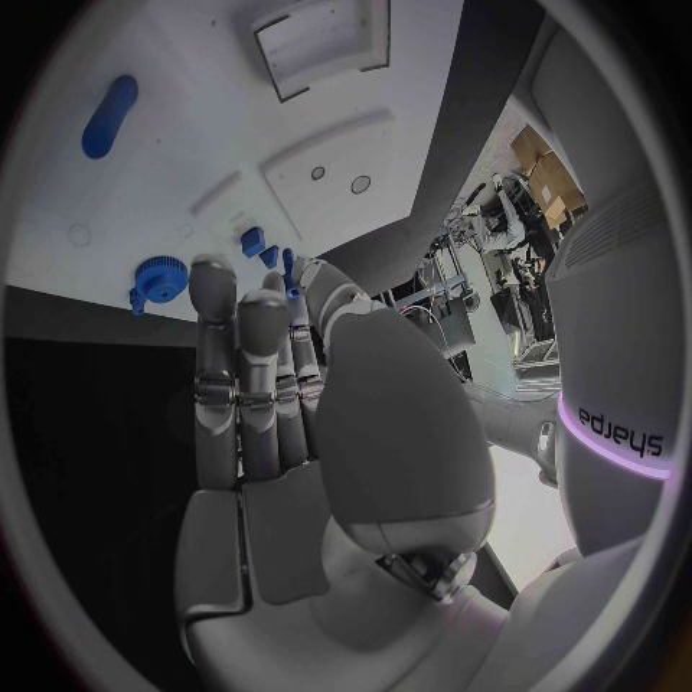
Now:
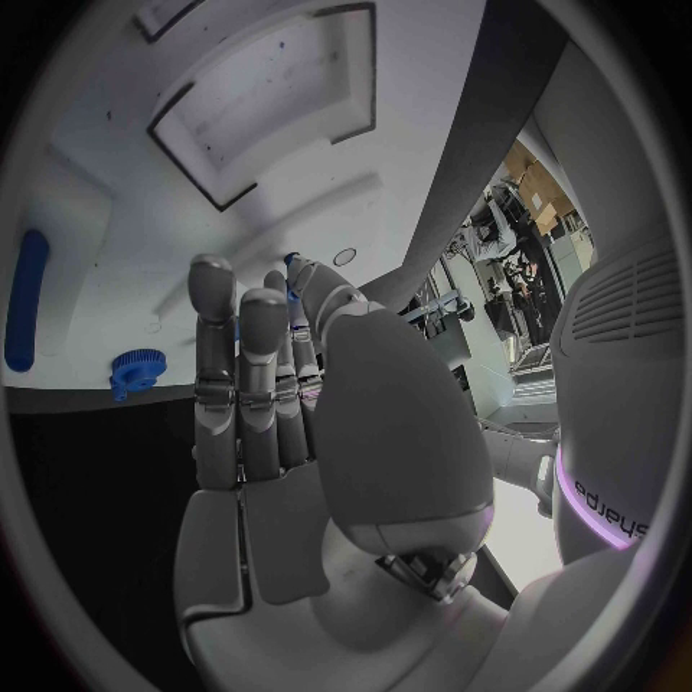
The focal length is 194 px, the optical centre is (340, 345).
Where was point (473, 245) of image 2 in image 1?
[482, 235]
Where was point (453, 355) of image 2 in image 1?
[457, 339]
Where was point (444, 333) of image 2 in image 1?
[449, 317]
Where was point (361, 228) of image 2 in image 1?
[375, 158]
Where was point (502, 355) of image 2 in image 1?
[506, 348]
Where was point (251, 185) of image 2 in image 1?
[305, 88]
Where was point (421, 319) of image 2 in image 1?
[427, 300]
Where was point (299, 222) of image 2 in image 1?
[328, 139]
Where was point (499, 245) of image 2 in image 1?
[508, 236]
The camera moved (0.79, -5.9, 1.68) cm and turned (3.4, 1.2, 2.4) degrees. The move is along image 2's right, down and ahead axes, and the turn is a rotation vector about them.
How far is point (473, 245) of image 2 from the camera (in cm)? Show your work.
Match in image 1: (482, 235)
Lens distortion: too large to triangulate
Depth: about 219.9 cm
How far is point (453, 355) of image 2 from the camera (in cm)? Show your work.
Match in image 1: (457, 339)
Lens distortion: too large to triangulate
Depth: about 146.1 cm
